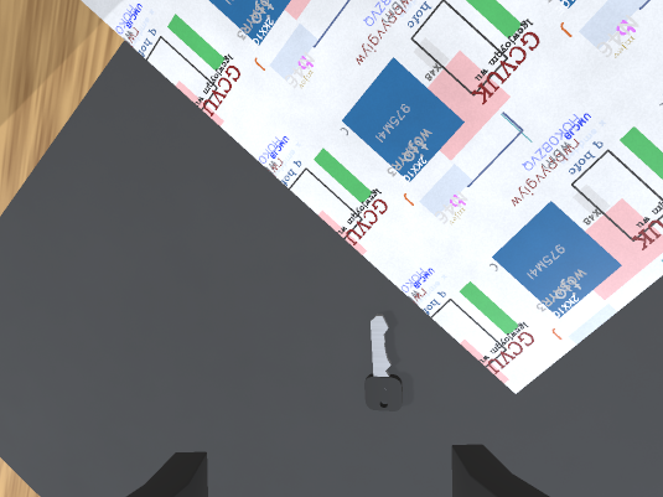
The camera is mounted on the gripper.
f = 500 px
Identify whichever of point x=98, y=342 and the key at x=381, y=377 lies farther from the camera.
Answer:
Point x=98, y=342.
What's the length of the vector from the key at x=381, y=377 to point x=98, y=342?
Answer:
Around 15.7 cm.
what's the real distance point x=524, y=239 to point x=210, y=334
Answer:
Around 16.0 cm.
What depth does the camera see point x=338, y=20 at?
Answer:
Around 20.7 cm.
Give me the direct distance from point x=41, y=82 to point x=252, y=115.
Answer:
Around 11.0 cm.
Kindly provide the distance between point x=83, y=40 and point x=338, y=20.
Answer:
Around 12.2 cm.
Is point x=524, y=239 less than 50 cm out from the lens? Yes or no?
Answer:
Yes.
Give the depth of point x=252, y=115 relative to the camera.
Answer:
Around 22.6 cm.
